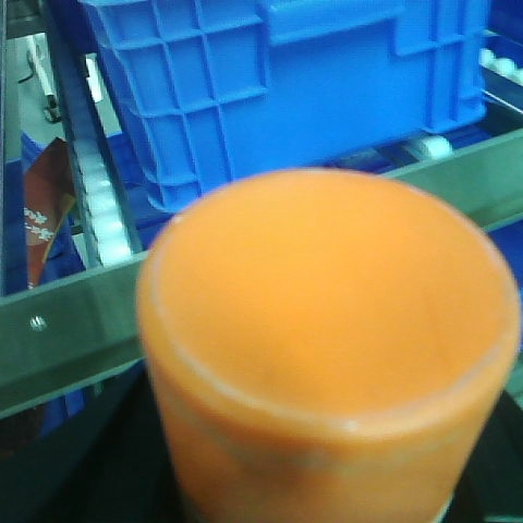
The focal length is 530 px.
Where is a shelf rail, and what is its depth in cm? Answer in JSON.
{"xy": [53, 316], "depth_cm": 35.7}
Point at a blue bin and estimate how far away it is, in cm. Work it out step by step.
Position in the image: (282, 88)
Opposite edges: (119, 106), (484, 106)
Size in the image = 484 - 119 = 365 px
True size ≈ 30.9 cm
Distance from the camera = focal length * true size / size in the image = 530 * 30.9 / 365 = 44.9 cm
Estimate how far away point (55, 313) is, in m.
0.36
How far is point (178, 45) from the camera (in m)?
0.37
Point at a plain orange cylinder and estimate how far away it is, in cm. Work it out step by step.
Position in the image: (330, 339)
Opposite edges: (143, 346), (518, 346)
Size in the image = 518 - 143 = 375 px
True size ≈ 5.0 cm
Distance from the camera = focal length * true size / size in the image = 530 * 5.0 / 375 = 7.1 cm
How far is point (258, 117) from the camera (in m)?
0.41
